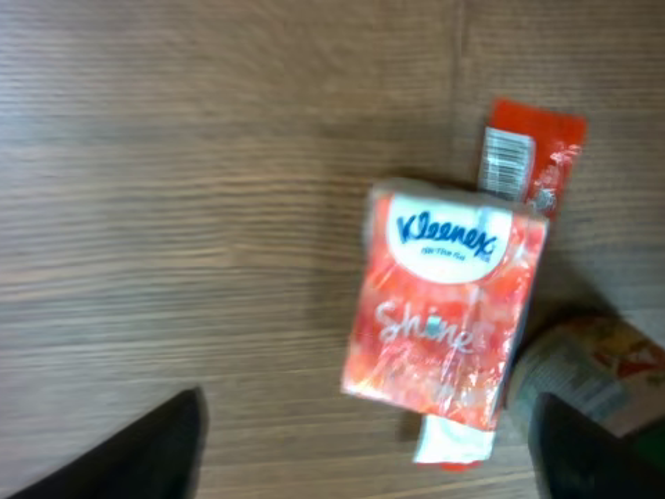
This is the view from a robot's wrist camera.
Please tell me the depth of the spot at x=567, y=273 as seen from the camera.
Looks like 17.6 centimeters.
Work out how far the spot at x=103, y=300 is from the camera's viewpoint.
Around 16.4 centimeters.
Compute the depth of the spot at x=377, y=287 in camera coordinates.
Depth: 14.2 centimeters.
If I'm looking through this camera, how far away is the spot at x=635, y=151?
Estimated at 15.9 centimeters.
Can you measure the spot at x=421, y=277 to the spot at x=377, y=287?
roughly 1.4 centimeters
